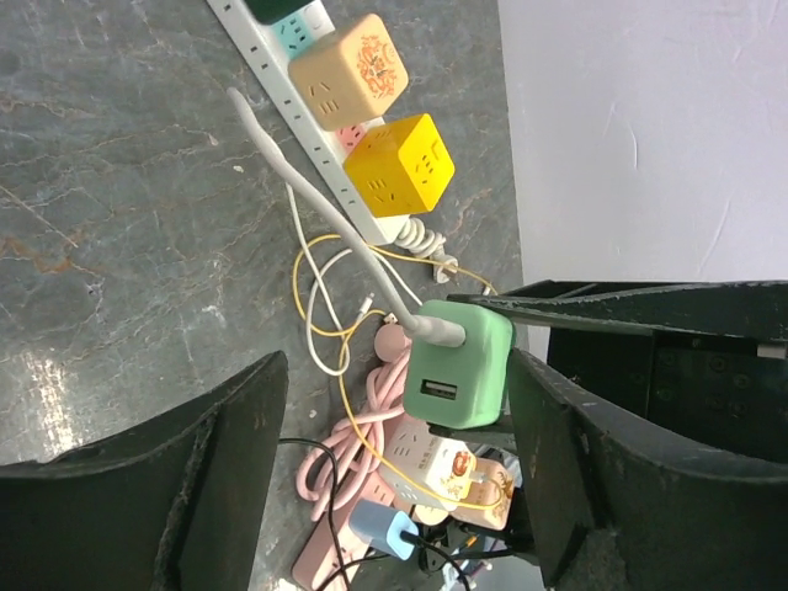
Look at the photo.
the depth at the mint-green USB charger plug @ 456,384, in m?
It's about 0.154 metres away.
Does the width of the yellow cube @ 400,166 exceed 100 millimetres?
nope
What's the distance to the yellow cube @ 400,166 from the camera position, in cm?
About 36.4 centimetres.
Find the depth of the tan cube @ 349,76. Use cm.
The tan cube @ 349,76 sits about 32.3 centimetres away.
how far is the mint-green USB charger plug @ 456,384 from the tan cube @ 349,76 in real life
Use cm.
They're about 25.0 centimetres apart.
